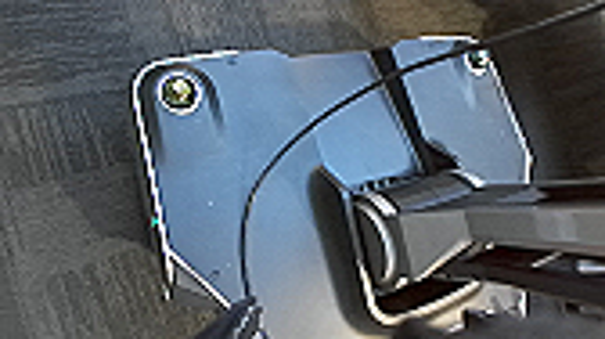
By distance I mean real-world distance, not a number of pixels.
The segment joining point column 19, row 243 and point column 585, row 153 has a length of 181.9 cm.
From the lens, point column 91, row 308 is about 61.6 cm away.
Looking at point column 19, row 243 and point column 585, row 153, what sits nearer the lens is point column 19, row 243.
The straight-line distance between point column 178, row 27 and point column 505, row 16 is 114.1 cm.
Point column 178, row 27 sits 73.4 cm from the camera.
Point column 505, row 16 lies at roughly 116.5 cm from the camera.
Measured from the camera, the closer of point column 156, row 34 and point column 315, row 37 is point column 156, row 34.
